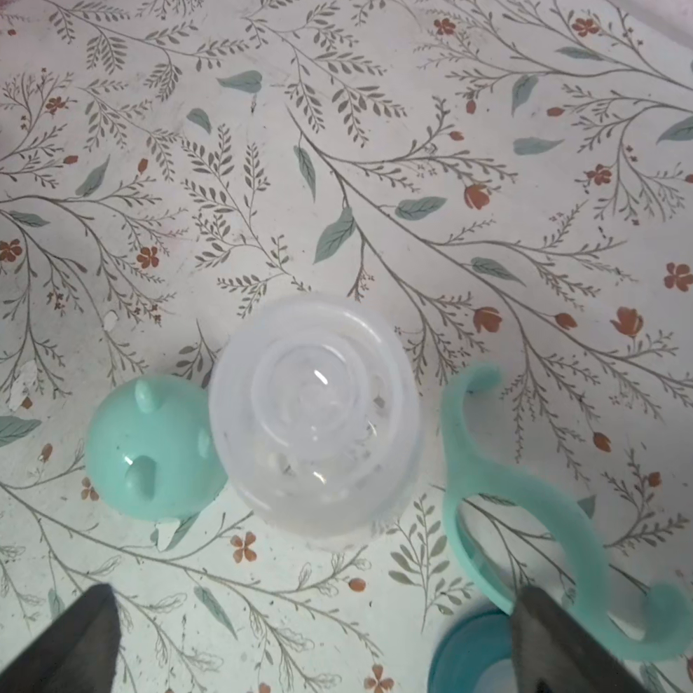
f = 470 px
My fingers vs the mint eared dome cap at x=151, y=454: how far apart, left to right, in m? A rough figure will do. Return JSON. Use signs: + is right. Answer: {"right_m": -0.07}
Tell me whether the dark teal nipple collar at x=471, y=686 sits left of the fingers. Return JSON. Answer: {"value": false}
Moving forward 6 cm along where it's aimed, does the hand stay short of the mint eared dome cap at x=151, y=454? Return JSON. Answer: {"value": true}
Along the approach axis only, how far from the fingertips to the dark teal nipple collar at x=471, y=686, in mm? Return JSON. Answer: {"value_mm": 53}
